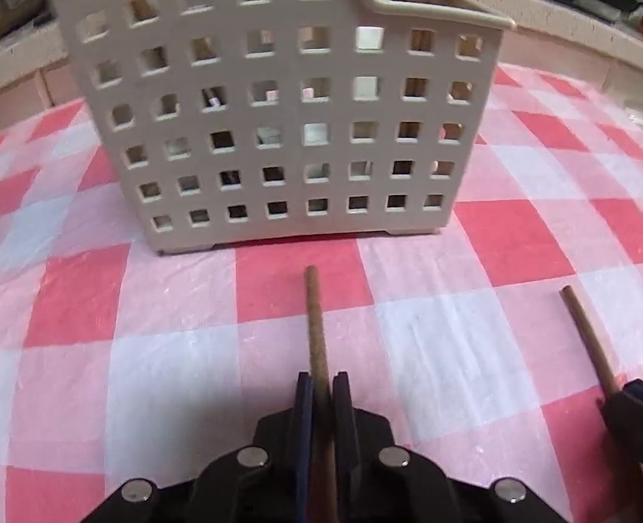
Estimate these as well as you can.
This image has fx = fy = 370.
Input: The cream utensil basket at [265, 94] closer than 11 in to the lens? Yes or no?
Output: yes
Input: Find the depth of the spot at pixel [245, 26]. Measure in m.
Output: ~0.094 m
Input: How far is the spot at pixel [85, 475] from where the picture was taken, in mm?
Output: ~103 mm
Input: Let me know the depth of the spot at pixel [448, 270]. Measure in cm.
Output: ~16.3 cm
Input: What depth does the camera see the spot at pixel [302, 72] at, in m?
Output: ~0.108 m
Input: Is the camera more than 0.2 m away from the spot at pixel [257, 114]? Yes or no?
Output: no
